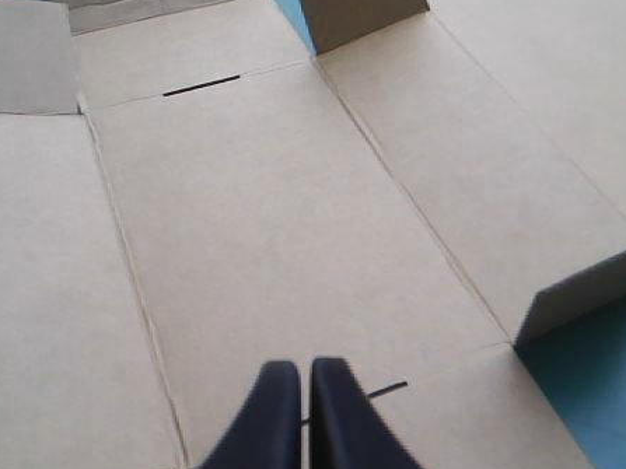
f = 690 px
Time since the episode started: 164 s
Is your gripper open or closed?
The gripper looks closed or almost closed, with only a thin gap between its fingers.
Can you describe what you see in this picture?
An unfolded piece of light brown cardboard with creases, flaps and two dark slits lies on a blue-green surface, with dark gripper fingers at the bottom edge.
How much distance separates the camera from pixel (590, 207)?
43.1 cm
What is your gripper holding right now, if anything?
Nothing visible between the fingers
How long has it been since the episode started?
It has been 164 s since the episode started.
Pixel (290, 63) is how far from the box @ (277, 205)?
14.6 cm
